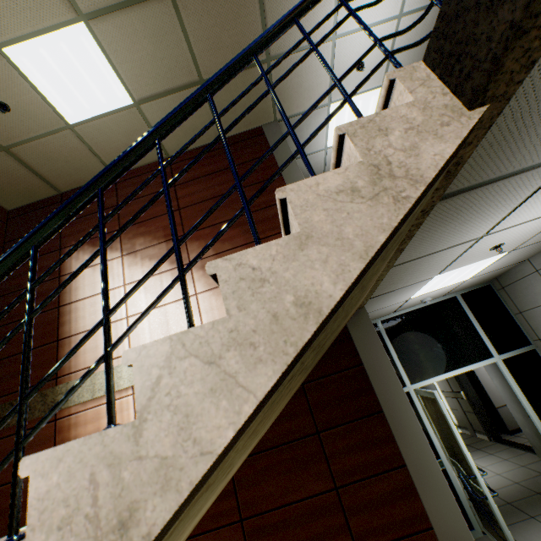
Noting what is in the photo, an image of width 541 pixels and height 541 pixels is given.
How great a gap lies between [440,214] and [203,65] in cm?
373

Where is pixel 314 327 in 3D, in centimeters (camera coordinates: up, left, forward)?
(-14, -11, 69)

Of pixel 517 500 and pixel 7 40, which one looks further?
pixel 517 500

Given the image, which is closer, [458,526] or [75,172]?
[458,526]

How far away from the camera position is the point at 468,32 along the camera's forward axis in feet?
2.64

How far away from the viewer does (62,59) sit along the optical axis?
3227 millimetres

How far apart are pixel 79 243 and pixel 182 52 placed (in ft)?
12.2

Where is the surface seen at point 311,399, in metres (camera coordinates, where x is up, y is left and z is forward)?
(-1.45, -0.46, 3.04)

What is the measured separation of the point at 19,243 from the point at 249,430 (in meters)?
1.09

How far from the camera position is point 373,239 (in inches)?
29.8

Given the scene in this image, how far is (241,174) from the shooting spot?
175 inches

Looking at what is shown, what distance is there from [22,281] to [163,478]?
509 cm

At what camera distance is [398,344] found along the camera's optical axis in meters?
4.98

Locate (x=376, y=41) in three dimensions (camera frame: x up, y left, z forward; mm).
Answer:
(1043, -484, 1233)

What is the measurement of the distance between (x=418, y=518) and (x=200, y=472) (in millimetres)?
3115

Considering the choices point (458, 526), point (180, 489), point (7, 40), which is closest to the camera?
point (180, 489)

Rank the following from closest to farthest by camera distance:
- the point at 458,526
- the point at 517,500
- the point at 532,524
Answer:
1. the point at 458,526
2. the point at 532,524
3. the point at 517,500

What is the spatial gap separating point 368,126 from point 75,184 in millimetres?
5433

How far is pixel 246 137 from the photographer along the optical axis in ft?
15.6

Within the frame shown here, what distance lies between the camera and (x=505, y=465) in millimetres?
5488

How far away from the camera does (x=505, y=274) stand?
479 centimetres

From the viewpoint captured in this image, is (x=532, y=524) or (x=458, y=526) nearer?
(x=458, y=526)

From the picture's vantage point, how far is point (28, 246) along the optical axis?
3.35ft
